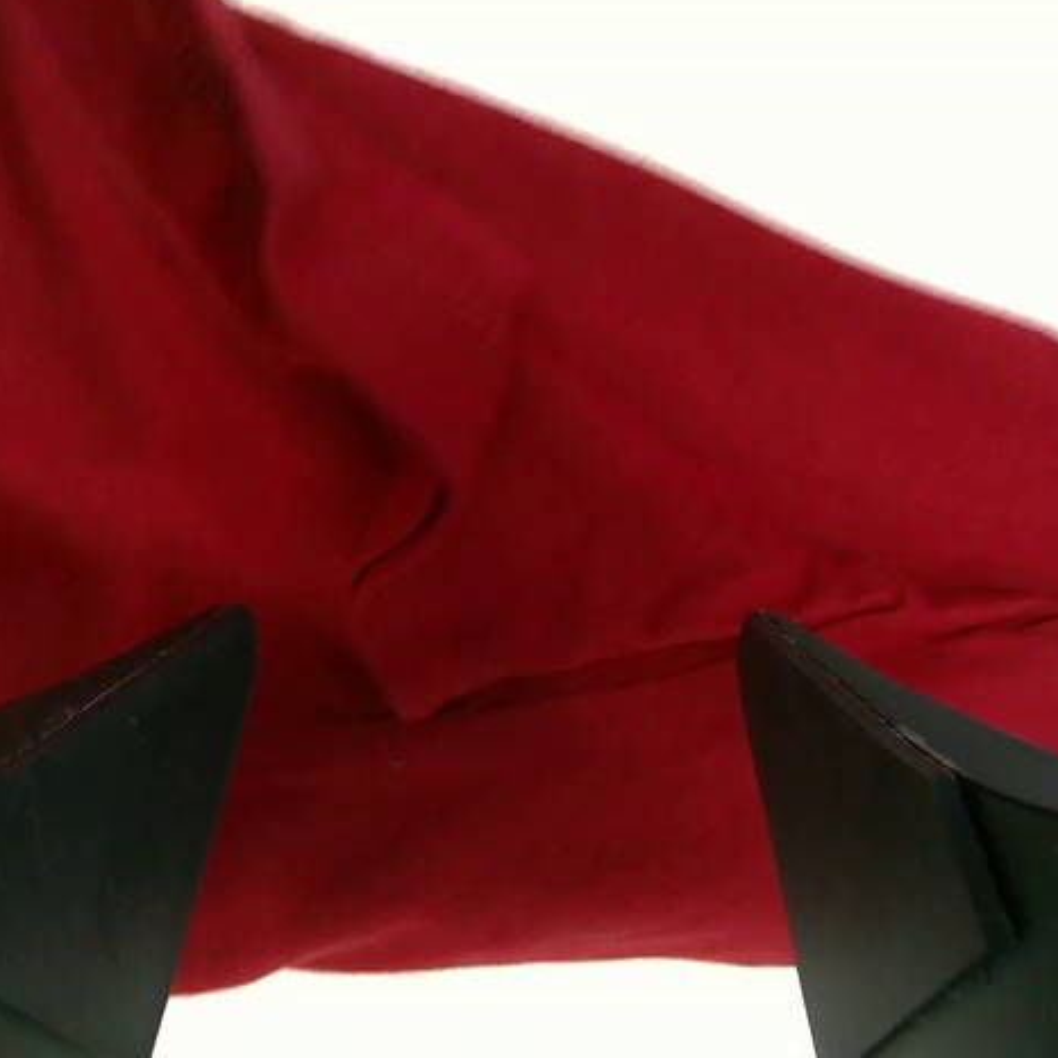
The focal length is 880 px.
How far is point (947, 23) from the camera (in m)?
0.17
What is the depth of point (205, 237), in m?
0.15
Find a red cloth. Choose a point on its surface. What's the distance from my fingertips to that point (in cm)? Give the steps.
Where the fingertips would meet: at (493, 628), depth ~ 14.9 cm
Red cloth: at (203, 309), depth ~ 15.2 cm
Ahead = object depth - fingertip depth = 15.2 - 14.9 = 0.3 cm
Right of the fingertips ~ -5.0 cm
Down from the fingertips ~ -5.5 cm
Distance = sqrt(ahead**2 + right**2 + down**2) = sqrt(0.3**2 + (-5.0)**2 + (-5.5)**2) = 7.4 cm
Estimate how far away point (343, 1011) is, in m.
0.21
